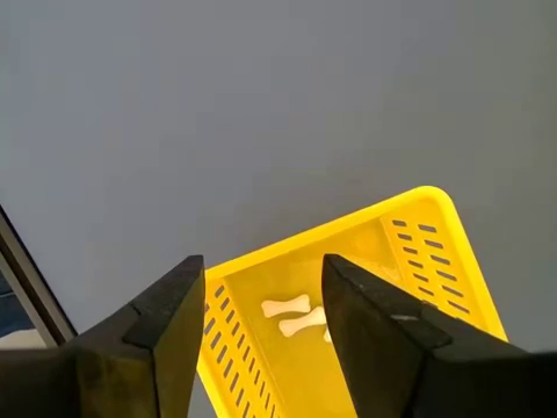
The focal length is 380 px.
whats the distance to the slotted yellow basket at x=407, y=250 from the gripper fingers
Tell me briefly. Answer: Something like 103mm.
